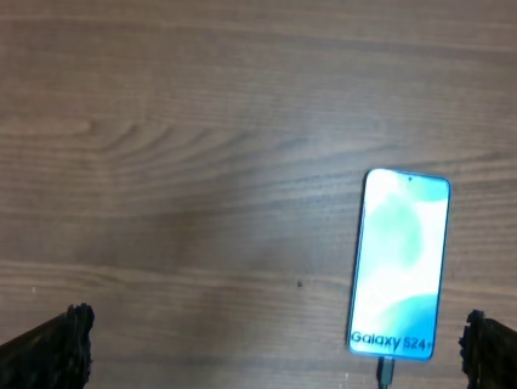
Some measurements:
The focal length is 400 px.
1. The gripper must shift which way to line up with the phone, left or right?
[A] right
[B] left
A
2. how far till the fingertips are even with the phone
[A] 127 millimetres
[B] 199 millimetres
B
